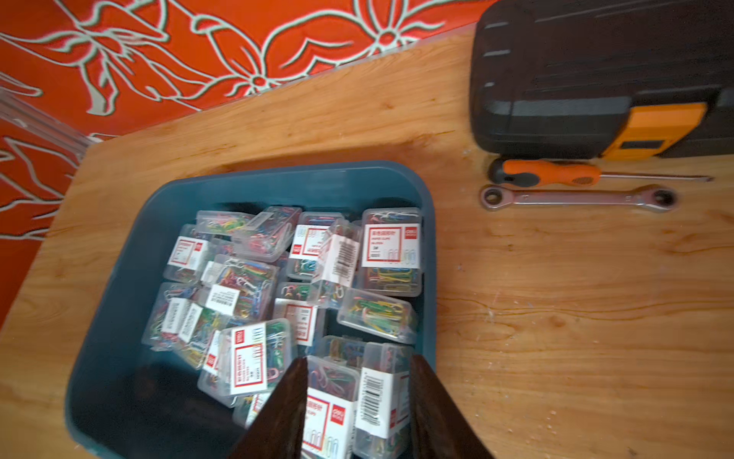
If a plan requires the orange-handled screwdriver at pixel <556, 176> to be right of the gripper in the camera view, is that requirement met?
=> yes
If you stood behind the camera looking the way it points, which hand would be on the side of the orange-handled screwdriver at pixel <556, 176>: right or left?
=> right
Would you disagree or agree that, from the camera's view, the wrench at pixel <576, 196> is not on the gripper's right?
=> disagree
